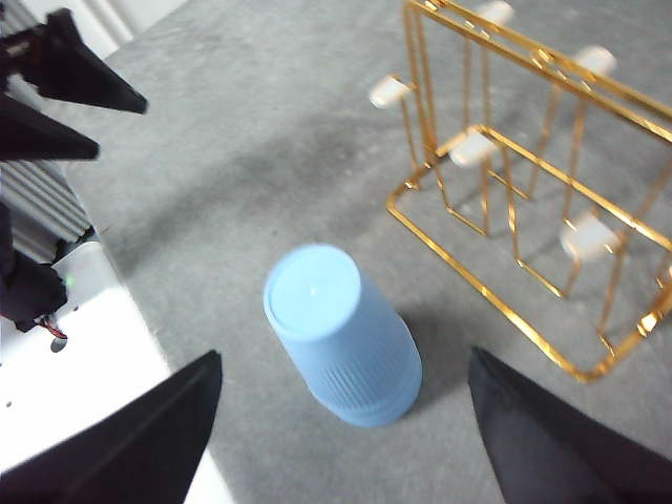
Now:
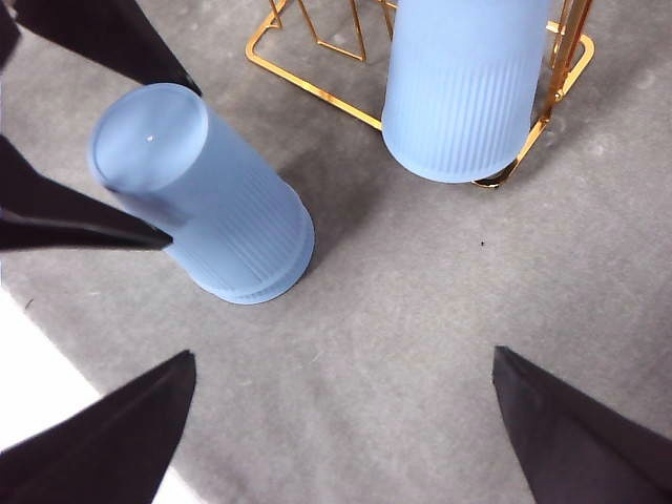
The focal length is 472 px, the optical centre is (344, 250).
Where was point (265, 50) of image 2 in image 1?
[402, 206]
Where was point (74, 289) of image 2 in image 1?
hidden
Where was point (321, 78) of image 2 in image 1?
[446, 240]
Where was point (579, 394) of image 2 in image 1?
on the gripper
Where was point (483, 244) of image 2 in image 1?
hidden
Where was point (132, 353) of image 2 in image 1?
[250, 443]
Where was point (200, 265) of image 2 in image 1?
[325, 401]
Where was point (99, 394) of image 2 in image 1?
[218, 471]
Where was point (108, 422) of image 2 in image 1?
on the gripper
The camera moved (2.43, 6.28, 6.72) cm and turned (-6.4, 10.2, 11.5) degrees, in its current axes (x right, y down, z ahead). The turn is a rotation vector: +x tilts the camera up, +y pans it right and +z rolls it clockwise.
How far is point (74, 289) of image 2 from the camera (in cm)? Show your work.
Same point in image 1: hidden, so can't triangulate
Depth by eye: about 33.3 cm
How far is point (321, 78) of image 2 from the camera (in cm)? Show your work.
Same point in image 1: (446, 240)
Lens distortion: small
Corrected for the turn = (446, 240) rotated by (6.4, -10.2, -11.5) degrees = (352, 176)
Parallax in y = 176 - 78 = 98 px
Pixels from centre = 176 - 250 = -74 px
Depth = (focal length * move down - pixels from centre * move ahead) / parallax = (472 * 6.28 - (-74) * 6.72) / 98 = (2964.16 - (-497.28)) / 98 = 3461.44 / 98 = 35.3 cm
